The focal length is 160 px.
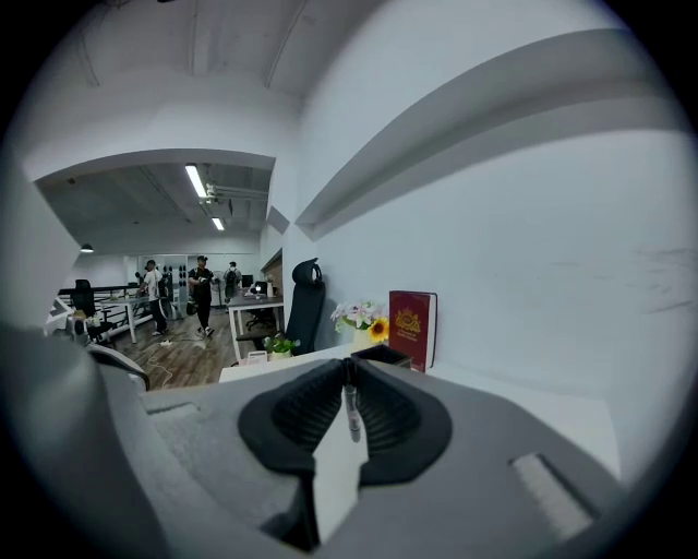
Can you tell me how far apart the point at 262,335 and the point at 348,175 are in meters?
1.159

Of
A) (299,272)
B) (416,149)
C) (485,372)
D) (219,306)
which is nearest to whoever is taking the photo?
(485,372)

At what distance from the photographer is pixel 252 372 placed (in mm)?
412

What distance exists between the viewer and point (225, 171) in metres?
2.439

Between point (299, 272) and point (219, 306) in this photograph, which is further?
point (219, 306)

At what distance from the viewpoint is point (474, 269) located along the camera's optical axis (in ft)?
1.219

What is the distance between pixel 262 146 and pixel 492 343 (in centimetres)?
197.8

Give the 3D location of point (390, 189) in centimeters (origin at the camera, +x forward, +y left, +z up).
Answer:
(60.4, -16.1, 35.7)

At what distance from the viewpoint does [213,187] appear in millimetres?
2346

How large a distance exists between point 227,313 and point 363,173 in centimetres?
542.8

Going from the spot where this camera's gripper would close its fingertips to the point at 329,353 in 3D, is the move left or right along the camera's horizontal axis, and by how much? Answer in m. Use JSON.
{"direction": "left", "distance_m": 0.069}

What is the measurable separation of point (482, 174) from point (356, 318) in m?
0.582

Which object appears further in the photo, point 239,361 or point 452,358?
point 239,361

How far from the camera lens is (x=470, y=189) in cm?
35.9

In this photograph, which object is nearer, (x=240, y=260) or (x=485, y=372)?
(x=485, y=372)

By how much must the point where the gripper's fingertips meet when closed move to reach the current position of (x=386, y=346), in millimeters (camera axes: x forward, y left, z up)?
(240, -87, -98)

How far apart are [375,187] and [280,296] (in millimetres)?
2330

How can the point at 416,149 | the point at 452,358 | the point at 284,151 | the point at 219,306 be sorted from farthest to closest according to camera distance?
the point at 219,306 → the point at 284,151 → the point at 416,149 → the point at 452,358

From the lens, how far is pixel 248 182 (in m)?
2.927

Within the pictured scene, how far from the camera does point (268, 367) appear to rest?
454mm

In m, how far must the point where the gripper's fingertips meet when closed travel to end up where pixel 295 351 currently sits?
0.973

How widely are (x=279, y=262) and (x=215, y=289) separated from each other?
373.5cm

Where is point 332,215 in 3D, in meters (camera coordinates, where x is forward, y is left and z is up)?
(1.027, 0.121, 0.409)

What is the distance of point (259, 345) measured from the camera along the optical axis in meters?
1.069

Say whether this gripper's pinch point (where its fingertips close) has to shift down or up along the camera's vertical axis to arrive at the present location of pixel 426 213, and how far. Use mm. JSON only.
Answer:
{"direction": "up", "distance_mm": 263}

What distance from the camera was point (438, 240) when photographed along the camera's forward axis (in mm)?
457

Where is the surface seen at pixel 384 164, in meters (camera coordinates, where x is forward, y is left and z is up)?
(0.583, -0.136, 0.462)
